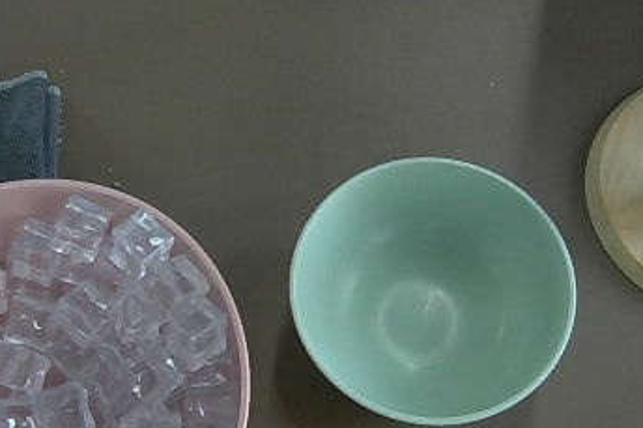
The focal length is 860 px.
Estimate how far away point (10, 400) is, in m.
0.420
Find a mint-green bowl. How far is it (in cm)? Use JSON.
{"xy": [434, 290], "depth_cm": 45.6}
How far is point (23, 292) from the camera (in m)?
0.427
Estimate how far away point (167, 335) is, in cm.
38.7
